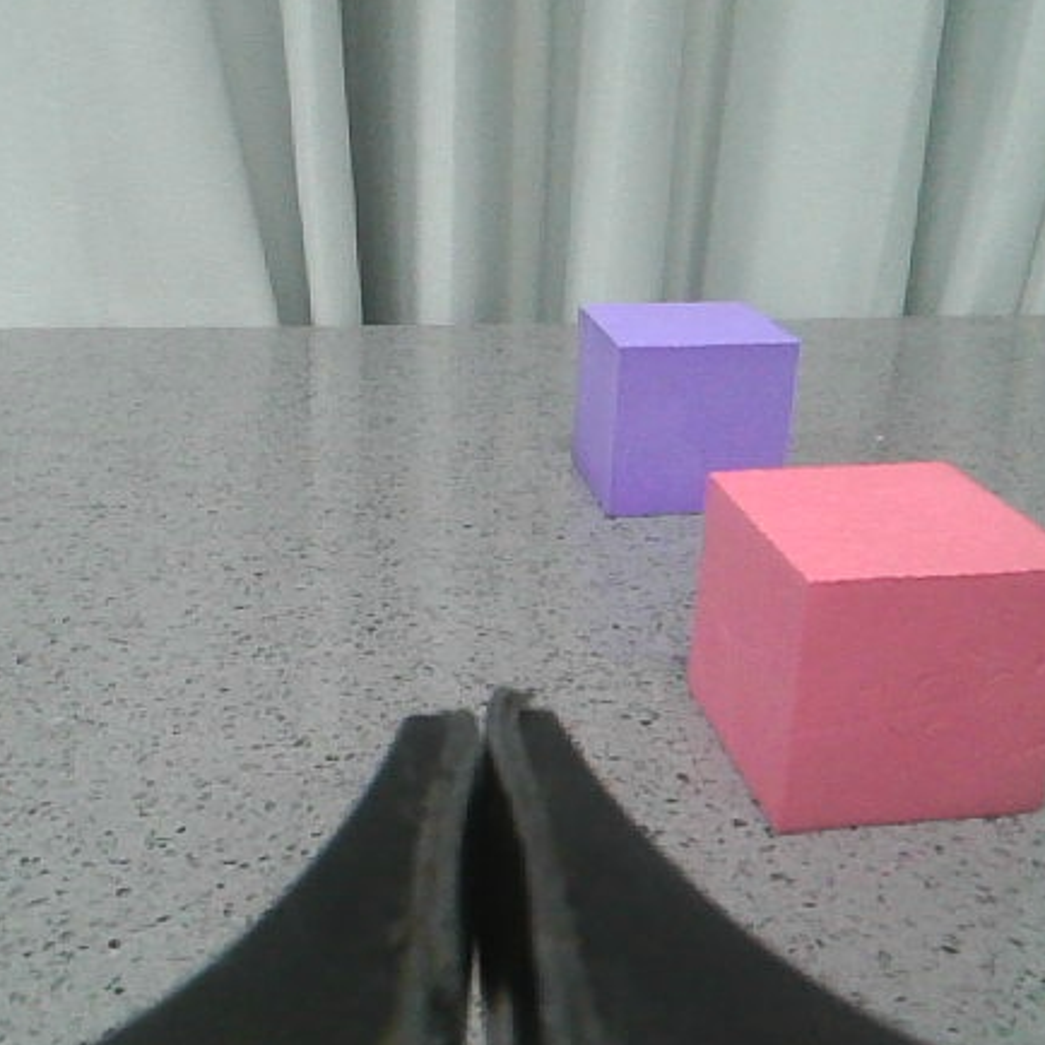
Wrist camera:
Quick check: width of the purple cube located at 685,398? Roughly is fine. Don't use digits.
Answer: Seventy-seven millimetres.
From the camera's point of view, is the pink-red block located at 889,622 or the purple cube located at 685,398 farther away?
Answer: The purple cube.
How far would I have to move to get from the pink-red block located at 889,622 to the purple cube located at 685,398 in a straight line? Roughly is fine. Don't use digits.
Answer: One hundred sixty-six millimetres.
